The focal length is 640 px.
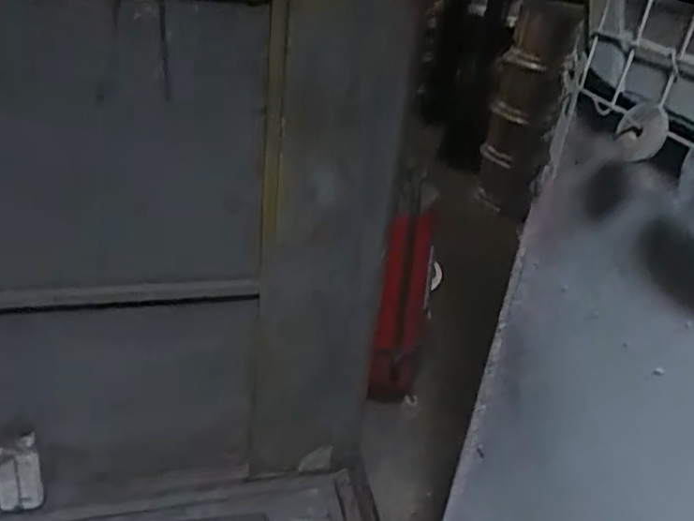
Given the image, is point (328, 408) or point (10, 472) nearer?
point (10, 472)

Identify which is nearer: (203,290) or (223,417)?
(203,290)

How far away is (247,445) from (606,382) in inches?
41.34

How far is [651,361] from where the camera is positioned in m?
0.603

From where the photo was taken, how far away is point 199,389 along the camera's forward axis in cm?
142.6

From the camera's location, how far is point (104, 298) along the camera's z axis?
123.3 centimetres

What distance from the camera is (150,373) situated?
1.359 metres

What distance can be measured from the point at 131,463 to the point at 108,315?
394mm

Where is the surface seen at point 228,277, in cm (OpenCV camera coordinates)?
(-24.2, 3.5, 129.5)

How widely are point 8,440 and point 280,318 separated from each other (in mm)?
599

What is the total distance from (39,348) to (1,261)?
329mm

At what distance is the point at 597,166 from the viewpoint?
2.188 ft

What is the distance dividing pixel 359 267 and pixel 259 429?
18.90 inches

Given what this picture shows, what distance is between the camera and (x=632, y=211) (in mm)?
618

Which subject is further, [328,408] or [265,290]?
[328,408]

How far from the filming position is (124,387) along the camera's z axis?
4.428 feet

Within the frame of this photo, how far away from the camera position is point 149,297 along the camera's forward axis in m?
1.274

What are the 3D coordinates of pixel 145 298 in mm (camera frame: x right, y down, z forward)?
(-403, 76, 1272)

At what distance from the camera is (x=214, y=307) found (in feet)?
4.356

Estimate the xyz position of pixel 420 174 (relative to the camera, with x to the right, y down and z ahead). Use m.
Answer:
(0.152, -0.179, 1.326)

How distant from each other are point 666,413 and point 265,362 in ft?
3.240
